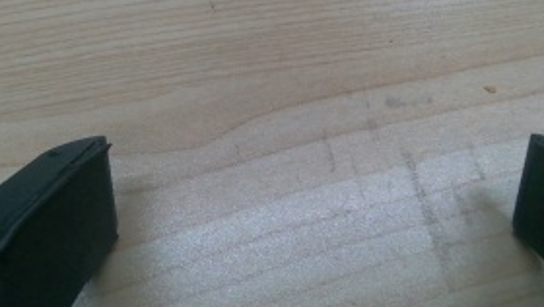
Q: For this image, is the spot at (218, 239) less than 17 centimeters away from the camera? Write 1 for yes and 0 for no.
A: 1
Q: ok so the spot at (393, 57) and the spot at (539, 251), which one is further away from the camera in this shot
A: The spot at (393, 57).
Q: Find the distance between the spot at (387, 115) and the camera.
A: 11.0 centimeters.
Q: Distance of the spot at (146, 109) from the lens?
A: 11.1 centimeters.
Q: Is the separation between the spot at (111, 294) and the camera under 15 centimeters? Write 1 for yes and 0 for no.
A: 1
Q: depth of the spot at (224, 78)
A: 11.5 centimeters.
